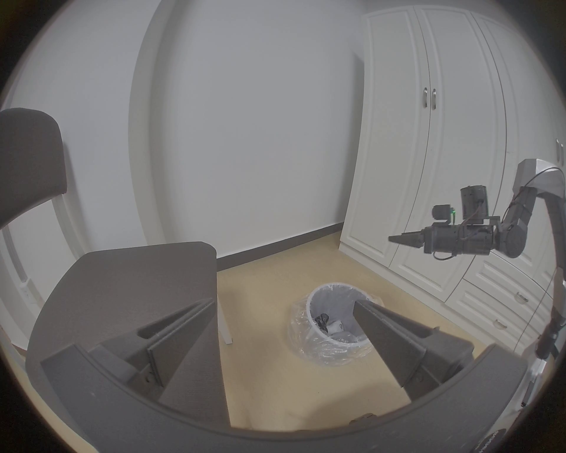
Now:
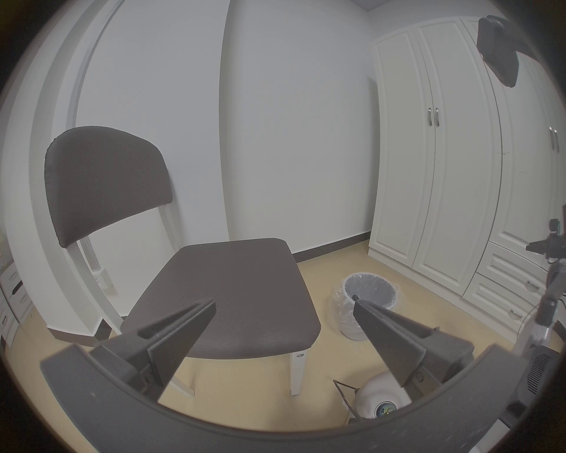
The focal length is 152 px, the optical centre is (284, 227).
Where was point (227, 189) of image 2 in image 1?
[159, 168]
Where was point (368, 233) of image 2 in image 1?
[340, 224]
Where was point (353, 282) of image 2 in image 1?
[322, 296]
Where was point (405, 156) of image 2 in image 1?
[391, 140]
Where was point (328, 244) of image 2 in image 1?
[294, 238]
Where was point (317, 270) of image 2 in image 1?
[279, 270]
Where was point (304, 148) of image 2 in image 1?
[266, 118]
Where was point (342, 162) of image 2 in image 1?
[314, 141]
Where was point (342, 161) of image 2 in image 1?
[313, 139]
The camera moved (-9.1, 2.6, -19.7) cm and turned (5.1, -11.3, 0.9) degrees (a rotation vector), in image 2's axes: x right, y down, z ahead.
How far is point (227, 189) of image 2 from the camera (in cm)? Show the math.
In image 1: (159, 168)
Lens distortion: too large to triangulate
Depth ≈ 78.4 cm
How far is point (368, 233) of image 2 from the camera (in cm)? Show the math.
In image 1: (340, 224)
Lens distortion: too large to triangulate
Depth ≈ 146.6 cm
